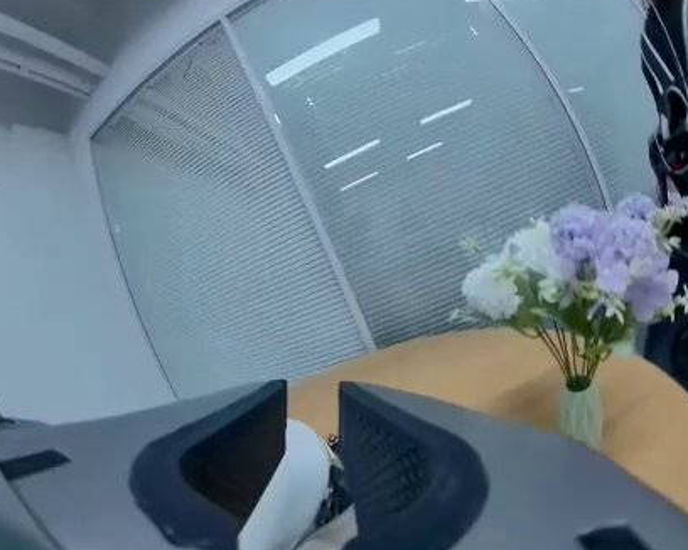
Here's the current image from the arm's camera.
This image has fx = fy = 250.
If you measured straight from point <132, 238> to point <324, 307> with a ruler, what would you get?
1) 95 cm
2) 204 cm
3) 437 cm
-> 1) 95 cm
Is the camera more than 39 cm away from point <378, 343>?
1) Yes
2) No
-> 1) Yes
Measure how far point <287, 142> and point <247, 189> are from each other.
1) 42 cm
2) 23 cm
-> 2) 23 cm
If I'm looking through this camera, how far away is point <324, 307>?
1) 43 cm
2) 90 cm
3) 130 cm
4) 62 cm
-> 2) 90 cm
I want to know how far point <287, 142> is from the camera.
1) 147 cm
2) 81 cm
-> 2) 81 cm
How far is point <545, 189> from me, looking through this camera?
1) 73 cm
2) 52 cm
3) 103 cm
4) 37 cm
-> 1) 73 cm
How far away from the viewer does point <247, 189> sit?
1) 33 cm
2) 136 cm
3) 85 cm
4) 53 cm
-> 3) 85 cm
